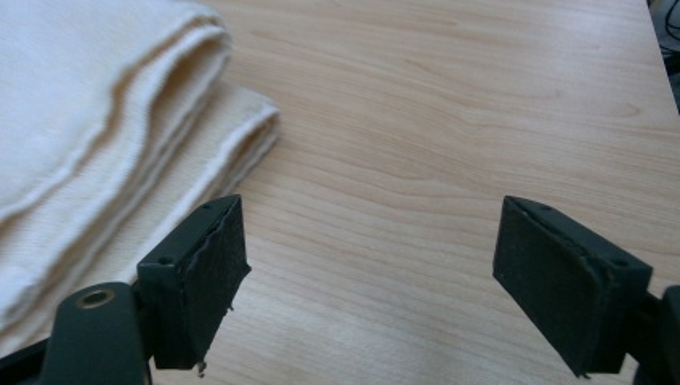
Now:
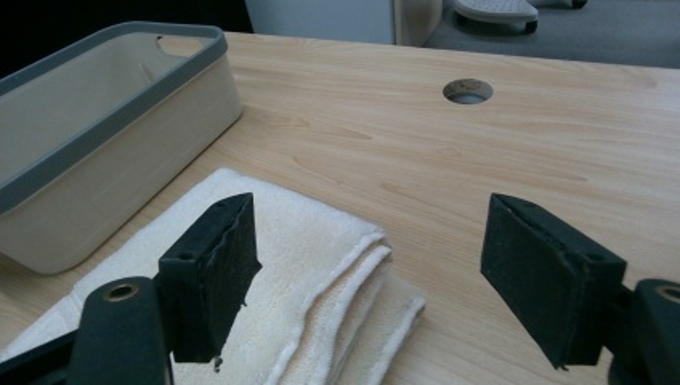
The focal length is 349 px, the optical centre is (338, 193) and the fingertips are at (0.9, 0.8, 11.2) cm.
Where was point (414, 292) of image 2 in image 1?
[265, 101]
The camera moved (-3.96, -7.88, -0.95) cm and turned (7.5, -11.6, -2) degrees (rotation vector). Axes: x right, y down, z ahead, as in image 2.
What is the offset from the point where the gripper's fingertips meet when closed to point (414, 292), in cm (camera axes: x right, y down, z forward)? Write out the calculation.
Same point in image 1: (265, 101)
Lens distortion: small
Corrected for the turn = (265, 101) rotated by (-7.5, 11.6, 2) degrees = (340, 149)
Disparity in y = 149 − 292 = -143 px
Pixels from centre = 149 − 193 = -44 px
Depth = (focal length × move down − pixels from centre × move ahead) ÷ disparity = (349 × (-7.88) − (-44) × (-0.95)) ÷ (-143) = (-2750.12 − 41.8) ÷ (-143) = -2791.92 ÷ (-143) = 19.5 cm
Right of the camera = (x − centre x) × depth ÷ focal length = (414 − 338) × 19.5 ÷ 349 = 4.2 cm
Down from the camera = (y − centre y) × depth ÷ focal length = (292 − 193) × 19.5 ÷ 349 = 5.5 cm
From the fingertips = (right, down, depth) − fingertips = (4.2, 5.5, 19.5) − (0.9, 0.8, 11.2) = (3.3, 4.7, 8.3) cm
If I closed now, would that point be between the fingertips? no
